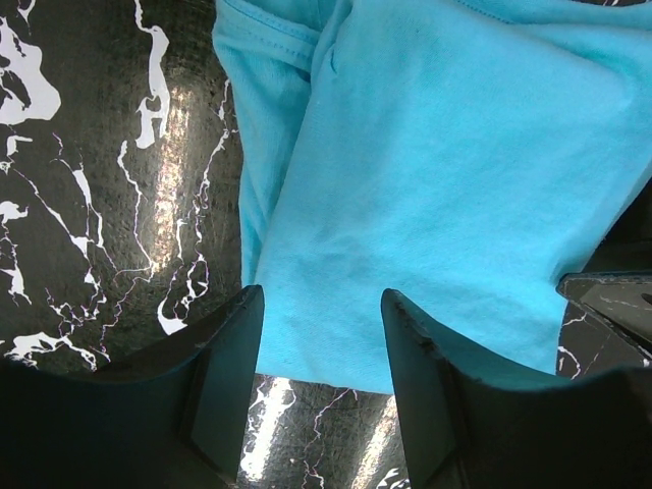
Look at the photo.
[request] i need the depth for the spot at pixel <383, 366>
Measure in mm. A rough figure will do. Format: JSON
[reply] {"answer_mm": 209}
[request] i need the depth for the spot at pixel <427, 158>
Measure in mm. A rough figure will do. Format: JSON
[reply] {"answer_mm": 173}
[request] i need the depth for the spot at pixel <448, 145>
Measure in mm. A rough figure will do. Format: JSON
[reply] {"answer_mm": 173}
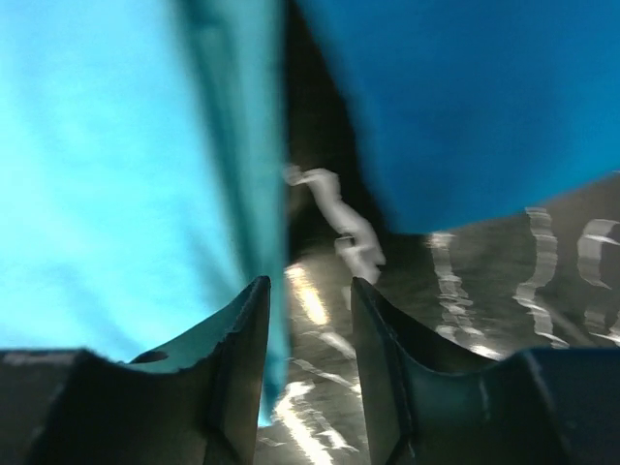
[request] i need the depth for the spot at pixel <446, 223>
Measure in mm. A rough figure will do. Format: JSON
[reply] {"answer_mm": 85}
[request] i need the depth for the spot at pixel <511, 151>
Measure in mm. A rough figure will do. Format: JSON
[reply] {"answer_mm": 71}
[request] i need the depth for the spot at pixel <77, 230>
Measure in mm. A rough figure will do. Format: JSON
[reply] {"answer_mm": 141}
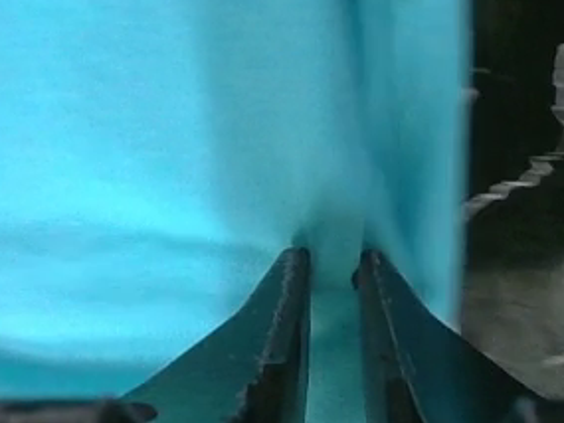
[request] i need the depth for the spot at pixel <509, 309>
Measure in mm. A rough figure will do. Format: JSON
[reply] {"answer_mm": 152}
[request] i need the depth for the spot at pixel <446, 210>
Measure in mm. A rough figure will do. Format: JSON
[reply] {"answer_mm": 144}
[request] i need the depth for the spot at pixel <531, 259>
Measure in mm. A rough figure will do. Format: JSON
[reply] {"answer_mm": 146}
